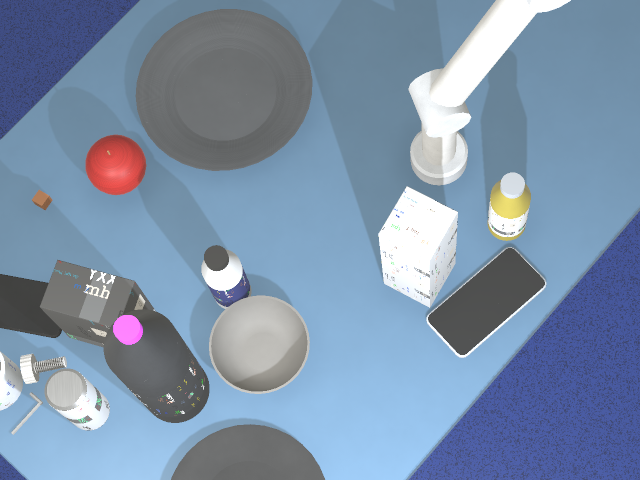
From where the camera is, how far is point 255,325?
5.912ft

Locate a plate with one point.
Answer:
(224, 89)

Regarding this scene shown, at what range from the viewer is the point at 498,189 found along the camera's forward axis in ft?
5.63

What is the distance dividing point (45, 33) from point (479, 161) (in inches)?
45.93

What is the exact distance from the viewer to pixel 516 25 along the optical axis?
4.954ft

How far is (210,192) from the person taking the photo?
187.5cm

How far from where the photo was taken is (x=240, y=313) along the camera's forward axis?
70.52 inches

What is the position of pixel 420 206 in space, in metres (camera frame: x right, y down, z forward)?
(0.121, -0.040, 1.628)

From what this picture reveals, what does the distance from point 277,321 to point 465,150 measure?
0.34 metres

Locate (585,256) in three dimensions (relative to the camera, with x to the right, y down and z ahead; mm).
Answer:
(353, 22, 1803)

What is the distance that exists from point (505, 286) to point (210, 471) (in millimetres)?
455

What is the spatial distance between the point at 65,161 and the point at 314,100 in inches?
14.21

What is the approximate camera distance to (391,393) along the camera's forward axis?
5.786ft

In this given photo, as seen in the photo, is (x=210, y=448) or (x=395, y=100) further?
(x=395, y=100)

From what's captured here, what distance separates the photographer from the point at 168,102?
6.289 ft

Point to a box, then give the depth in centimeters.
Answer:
[418,246], 161.2 centimeters

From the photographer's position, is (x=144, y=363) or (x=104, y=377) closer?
(x=144, y=363)

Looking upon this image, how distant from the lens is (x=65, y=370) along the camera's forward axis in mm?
1669

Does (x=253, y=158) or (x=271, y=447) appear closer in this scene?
(x=271, y=447)
